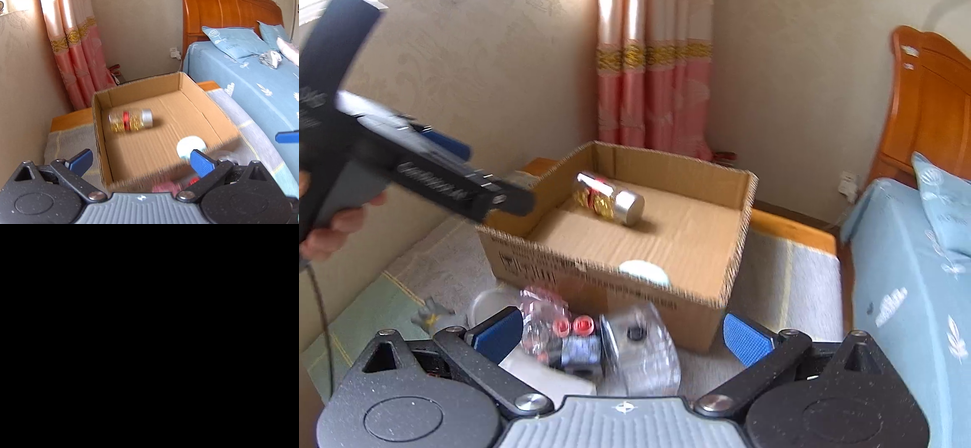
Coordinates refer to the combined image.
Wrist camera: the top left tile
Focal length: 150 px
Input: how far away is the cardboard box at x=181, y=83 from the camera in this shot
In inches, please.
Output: It's 16.8 in away.
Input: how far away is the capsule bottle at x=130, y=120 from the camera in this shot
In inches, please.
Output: It's 12.8 in away.
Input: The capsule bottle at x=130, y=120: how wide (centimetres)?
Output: Close to 4.7 cm.
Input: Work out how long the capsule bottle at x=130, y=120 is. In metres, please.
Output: Roughly 0.092 m.
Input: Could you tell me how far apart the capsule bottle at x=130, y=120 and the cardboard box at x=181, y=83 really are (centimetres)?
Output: Estimated: 20.0 cm.
